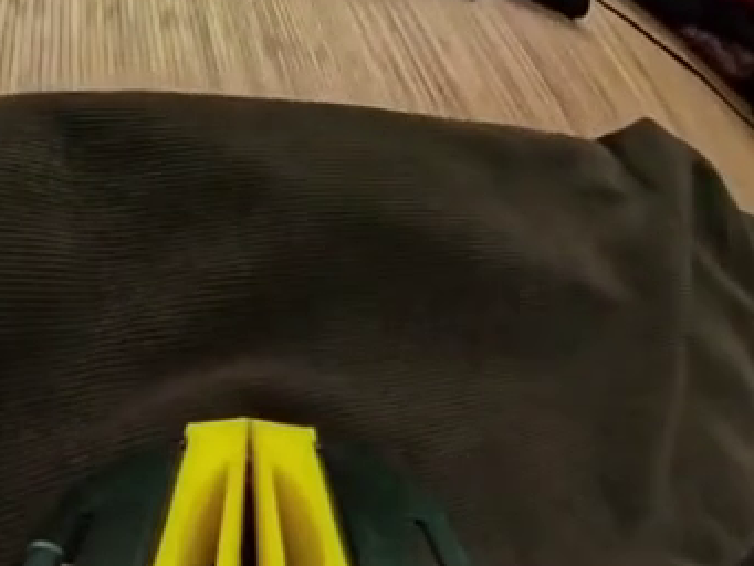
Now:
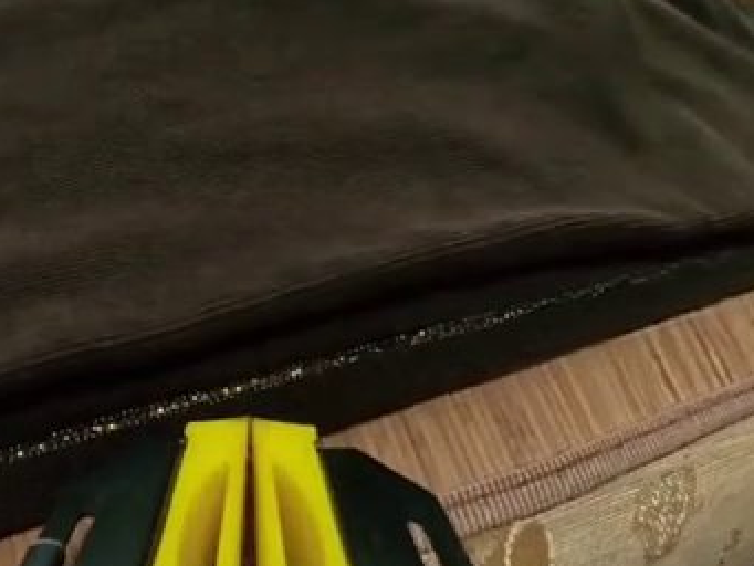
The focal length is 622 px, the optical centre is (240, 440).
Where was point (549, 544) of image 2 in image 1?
out of view
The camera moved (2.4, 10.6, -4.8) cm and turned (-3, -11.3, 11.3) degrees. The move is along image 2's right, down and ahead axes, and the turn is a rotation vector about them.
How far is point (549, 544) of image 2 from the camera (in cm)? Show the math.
Same point in image 1: out of view, so can't triangulate
Depth by eye ≈ 23.5 cm
